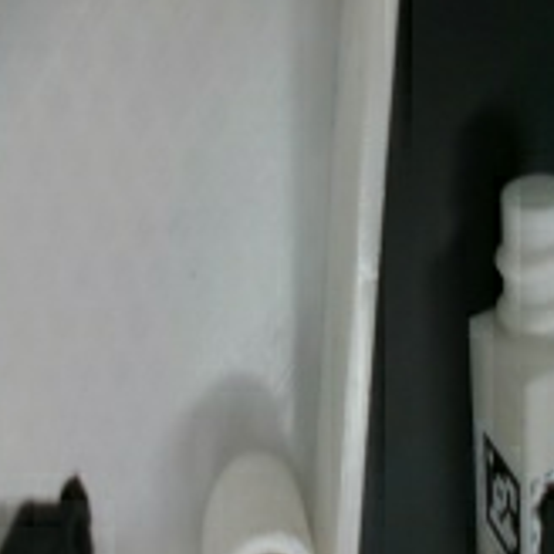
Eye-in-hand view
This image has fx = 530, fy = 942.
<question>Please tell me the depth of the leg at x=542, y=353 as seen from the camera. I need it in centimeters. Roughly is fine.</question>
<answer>15 centimeters</answer>
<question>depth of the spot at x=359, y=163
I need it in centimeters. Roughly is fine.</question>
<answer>15 centimeters</answer>
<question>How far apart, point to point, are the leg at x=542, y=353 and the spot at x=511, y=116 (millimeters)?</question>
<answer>44 millimeters</answer>
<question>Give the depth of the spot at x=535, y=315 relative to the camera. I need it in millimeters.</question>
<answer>155 millimeters</answer>
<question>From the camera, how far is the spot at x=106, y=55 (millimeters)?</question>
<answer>142 millimeters</answer>
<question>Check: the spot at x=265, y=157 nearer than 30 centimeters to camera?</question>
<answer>yes</answer>
